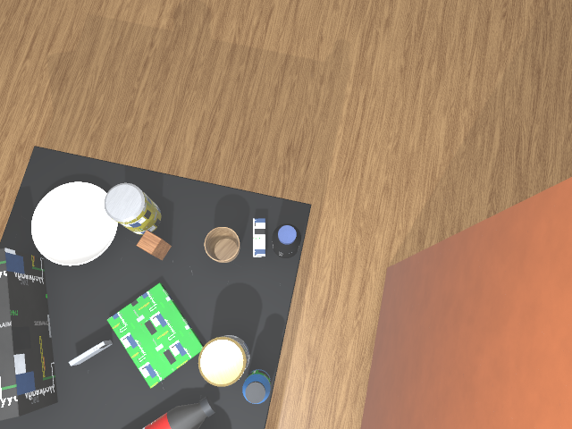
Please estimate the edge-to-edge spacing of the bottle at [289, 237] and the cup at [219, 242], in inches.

2.2

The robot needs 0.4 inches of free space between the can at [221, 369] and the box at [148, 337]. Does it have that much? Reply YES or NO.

NO

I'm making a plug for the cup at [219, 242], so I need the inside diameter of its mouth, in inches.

2.2

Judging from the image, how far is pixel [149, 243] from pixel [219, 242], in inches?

5.2

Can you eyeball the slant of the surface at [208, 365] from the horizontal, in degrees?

0

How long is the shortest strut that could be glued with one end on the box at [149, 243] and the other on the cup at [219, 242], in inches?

2.8

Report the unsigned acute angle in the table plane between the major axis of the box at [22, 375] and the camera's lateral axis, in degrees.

78

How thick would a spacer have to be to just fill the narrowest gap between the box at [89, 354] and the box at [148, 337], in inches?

0.7

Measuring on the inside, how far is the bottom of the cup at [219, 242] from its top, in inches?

2.6

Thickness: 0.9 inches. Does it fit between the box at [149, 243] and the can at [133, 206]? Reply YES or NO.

NO

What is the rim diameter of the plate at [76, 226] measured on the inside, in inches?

5.9

